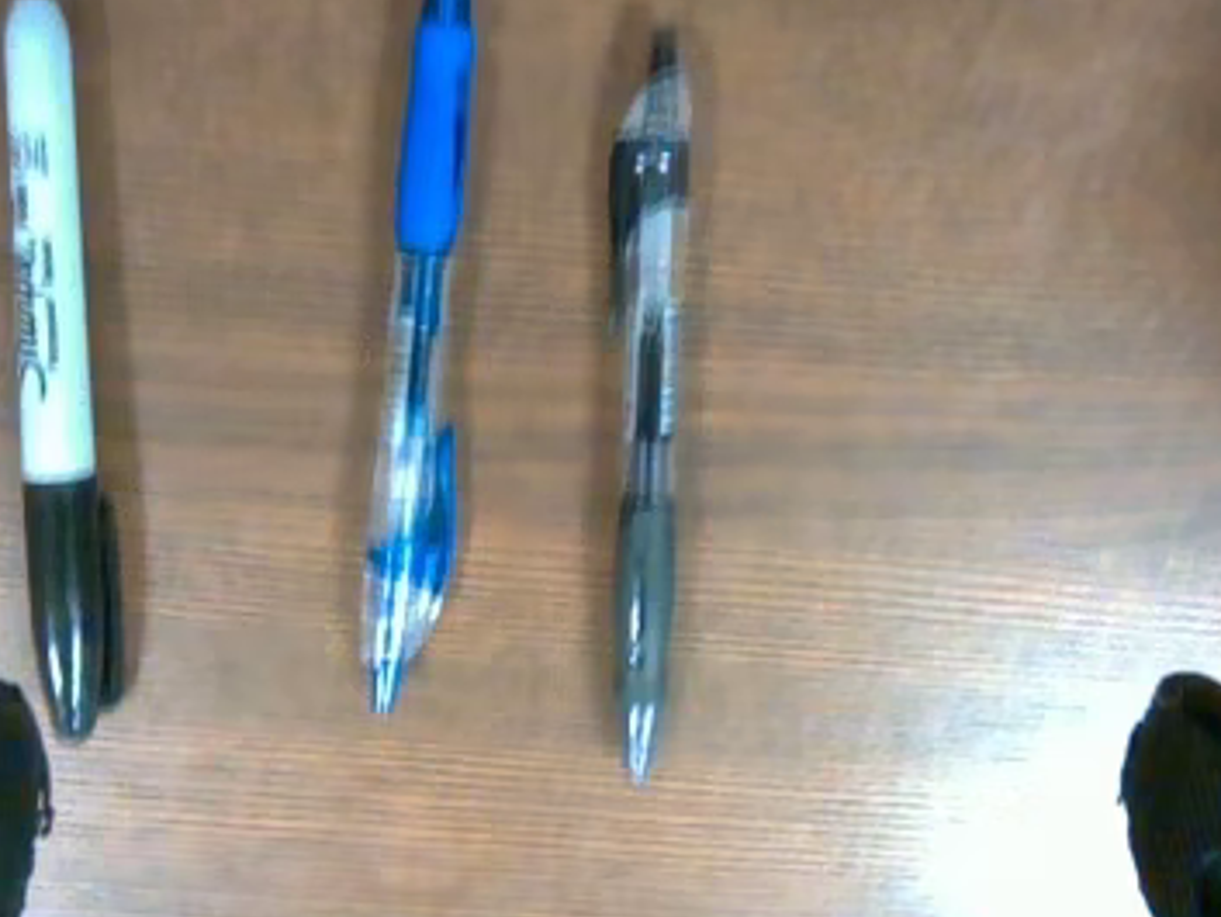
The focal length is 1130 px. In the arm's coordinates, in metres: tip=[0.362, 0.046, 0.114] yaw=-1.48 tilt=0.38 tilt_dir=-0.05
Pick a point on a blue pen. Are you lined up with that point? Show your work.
Blue pen: pixel (413, 479)
Spot straight below the gripper: (563, 466)
Offset right in the image ≈ -0.028 m
Offset up in the image ≈ -0.001 m
Image right, in the arm's axes = (cos(yaw), sin(yaw)) = (cos(-1.48), sin(-1.48)) = (0.091, -0.996)
Image up, in the arm's axes = (-sin(yaw), cos(yaw)) = (0.996, 0.091)
Move = offset right × image right + offset up × image up = -0.028 × (0.091, -0.996) + (-0.001) × (0.996, 0.091) = (-0.004, 0.028) m
New position = tip + move = (0.362, 0.046) + (-0.004, 0.028) = (0.358, 0.074) m
Length of the move = √((-0.004)² + 0.028²) = 0.028 m
Lined up (within 0.02 m)? 0.028 ≥ 0.02, so no
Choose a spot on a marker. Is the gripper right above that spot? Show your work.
Marker: pixel (67, 510)
Spot straight below the gripper: (563, 466)
Offset right in the image ≈ -0.091 m
Offset up in the image ≈ -0.007 m
Image right, in the arm's axes = (cos(yaw), sin(yaw)) = (cos(-1.48), sin(-1.48)) = (0.091, -0.996)
Image up, in the arm's axes = (-sin(yaw), cos(yaw)) = (0.996, 0.091)
Move = offset right × image right + offset up × image up = -0.091 × (0.091, -0.996) + (-0.007) × (0.996, 0.091) = (-0.015, 0.090) m
New position = tip + move = (0.362, 0.046) + (-0.015, 0.090) = (0.347, 0.136) m
Length of the move = √((-0.015)² + 0.090²) = 0.091 m
Lined up (within 0.02 m)? 0.091 ≥ 0.02, so no
